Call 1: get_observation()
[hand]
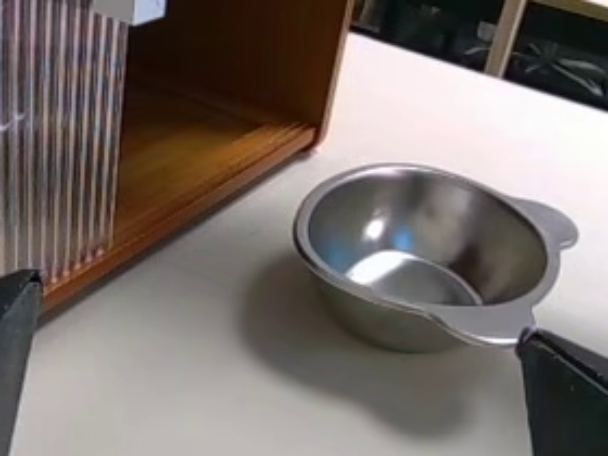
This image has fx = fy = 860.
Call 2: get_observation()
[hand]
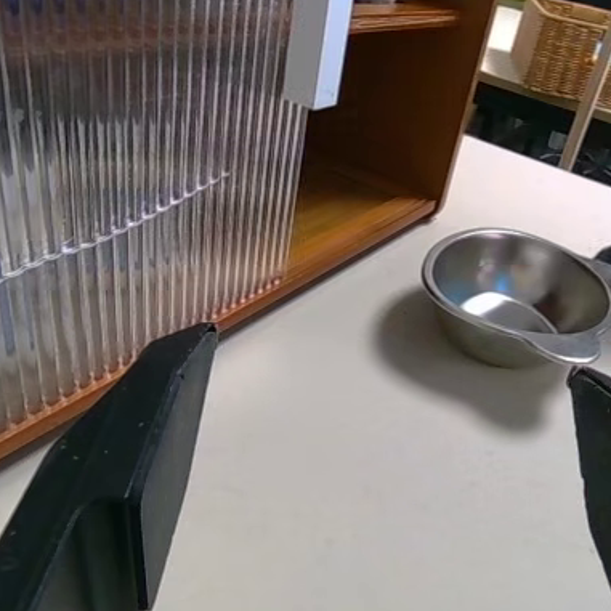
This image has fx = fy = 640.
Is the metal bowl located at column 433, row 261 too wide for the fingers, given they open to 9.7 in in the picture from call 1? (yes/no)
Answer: No.
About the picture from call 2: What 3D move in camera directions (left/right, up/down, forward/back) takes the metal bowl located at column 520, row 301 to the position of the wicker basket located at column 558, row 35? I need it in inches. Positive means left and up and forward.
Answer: -8.7, 18.0, 23.8
